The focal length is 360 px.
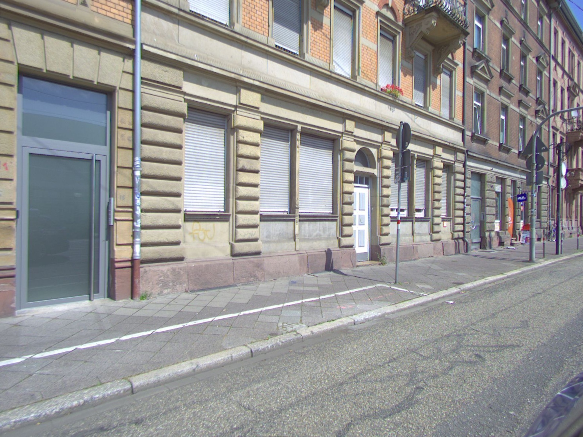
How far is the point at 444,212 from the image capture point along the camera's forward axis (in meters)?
14.3

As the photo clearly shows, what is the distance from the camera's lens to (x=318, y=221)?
30.2 ft

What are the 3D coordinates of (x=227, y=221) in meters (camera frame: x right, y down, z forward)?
(-1.30, 0.06, 7.36)

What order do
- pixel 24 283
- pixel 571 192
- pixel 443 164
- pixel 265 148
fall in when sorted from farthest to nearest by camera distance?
1. pixel 571 192
2. pixel 443 164
3. pixel 265 148
4. pixel 24 283

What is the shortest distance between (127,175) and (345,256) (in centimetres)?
589

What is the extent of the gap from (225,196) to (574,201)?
104 feet

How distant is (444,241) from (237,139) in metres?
9.56

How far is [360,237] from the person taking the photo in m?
10.8

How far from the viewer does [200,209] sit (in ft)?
23.5

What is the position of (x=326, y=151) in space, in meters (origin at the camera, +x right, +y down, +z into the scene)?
(0.91, -1.70, 9.61)

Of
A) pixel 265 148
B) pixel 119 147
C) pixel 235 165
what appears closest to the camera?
pixel 119 147

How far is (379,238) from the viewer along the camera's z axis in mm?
10939

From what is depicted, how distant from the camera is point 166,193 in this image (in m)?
6.34

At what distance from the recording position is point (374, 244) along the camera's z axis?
11082mm

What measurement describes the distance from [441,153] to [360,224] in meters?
5.04

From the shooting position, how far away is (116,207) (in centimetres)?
582

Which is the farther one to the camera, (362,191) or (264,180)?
(362,191)

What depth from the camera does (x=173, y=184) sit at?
20.9 ft

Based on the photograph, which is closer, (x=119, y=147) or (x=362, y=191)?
(x=119, y=147)

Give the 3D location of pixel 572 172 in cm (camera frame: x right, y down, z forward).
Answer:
(1894, -300, 2511)

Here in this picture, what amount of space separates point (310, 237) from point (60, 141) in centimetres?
564

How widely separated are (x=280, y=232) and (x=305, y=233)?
82 cm

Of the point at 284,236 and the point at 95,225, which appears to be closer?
the point at 95,225
